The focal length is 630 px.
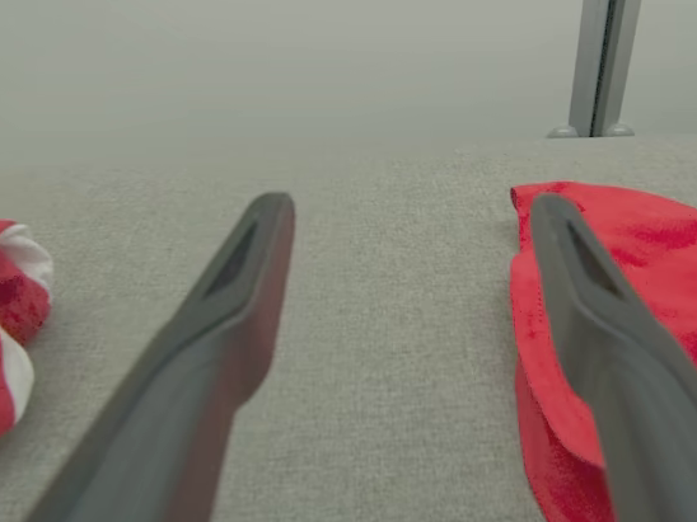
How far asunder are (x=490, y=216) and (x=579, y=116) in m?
0.446

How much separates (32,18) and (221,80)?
20.6cm

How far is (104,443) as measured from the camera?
6.9cm

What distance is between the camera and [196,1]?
0.659m

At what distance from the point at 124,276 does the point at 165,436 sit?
27.5 centimetres

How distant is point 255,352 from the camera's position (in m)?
0.086

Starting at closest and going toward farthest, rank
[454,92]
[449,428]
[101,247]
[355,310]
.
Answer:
[449,428] → [355,310] → [101,247] → [454,92]

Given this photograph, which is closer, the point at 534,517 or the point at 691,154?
the point at 534,517

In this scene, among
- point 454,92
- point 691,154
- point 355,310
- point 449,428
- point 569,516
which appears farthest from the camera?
point 454,92

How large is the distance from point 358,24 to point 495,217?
0.404m

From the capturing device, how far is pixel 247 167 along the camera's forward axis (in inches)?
16.89

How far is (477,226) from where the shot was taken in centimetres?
33.7

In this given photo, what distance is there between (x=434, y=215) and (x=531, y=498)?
175 mm

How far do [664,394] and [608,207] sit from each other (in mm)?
249

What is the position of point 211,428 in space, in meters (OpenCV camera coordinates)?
(-0.015, 0.019, 0.076)

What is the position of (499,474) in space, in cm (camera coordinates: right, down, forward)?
(5.2, 7.2, 21.8)

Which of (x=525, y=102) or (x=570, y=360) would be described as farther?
(x=525, y=102)

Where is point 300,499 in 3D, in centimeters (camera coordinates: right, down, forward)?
(-1.4, 7.8, 22.0)

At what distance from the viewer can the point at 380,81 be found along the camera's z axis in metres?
0.699

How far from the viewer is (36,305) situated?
28.0cm

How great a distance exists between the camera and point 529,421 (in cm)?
22.6

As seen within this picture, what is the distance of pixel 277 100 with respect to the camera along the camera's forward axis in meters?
0.723

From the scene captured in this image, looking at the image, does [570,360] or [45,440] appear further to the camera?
[45,440]
